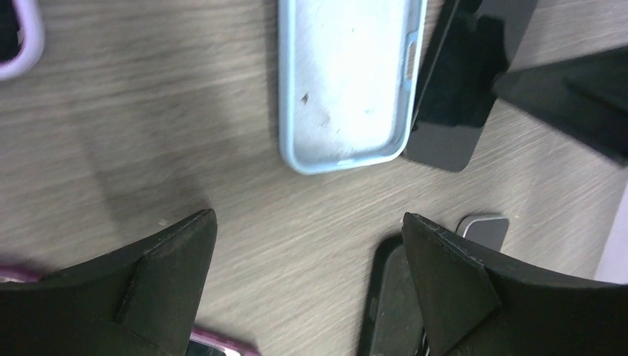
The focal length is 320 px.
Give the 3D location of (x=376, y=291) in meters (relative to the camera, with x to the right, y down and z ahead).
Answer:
(0.045, 0.081, 0.228)

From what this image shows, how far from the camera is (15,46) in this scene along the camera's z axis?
9.2 cm

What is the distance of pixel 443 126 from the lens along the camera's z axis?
204 millimetres

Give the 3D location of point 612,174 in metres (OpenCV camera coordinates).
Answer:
(0.392, -0.006, 0.415)

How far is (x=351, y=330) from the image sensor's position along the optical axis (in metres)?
0.239

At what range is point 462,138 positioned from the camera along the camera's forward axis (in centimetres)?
22.0

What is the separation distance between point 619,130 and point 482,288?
15.0 centimetres

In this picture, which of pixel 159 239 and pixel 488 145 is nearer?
pixel 159 239

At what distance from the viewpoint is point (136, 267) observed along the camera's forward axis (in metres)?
0.084

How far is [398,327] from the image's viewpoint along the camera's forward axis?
25.9cm

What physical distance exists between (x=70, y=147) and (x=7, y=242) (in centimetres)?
4.2

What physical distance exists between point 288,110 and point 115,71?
69mm

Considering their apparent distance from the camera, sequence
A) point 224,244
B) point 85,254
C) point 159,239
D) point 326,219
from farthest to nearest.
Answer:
point 326,219 → point 224,244 → point 85,254 → point 159,239

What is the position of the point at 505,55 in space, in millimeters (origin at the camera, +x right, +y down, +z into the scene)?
(128, -83, 212)

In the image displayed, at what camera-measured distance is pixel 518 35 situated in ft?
0.697

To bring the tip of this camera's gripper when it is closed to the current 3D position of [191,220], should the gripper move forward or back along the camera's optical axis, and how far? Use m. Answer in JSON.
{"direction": "back", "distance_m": 0.021}

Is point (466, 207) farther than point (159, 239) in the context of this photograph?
Yes

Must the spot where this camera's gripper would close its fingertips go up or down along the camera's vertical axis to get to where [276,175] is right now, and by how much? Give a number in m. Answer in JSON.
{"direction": "up", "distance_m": 0.020}

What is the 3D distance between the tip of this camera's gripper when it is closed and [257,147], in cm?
4.1

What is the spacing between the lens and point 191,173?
5.54 inches

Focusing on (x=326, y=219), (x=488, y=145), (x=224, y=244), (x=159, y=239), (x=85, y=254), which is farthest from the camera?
(x=488, y=145)

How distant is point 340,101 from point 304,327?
0.148m

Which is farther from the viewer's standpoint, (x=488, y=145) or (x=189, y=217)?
(x=488, y=145)

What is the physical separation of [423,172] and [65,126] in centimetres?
19.6

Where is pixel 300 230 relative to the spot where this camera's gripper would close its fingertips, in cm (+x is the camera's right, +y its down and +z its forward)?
(-0.5, 1.1, 3.3)

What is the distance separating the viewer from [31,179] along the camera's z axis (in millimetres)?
113

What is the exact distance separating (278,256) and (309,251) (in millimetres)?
21
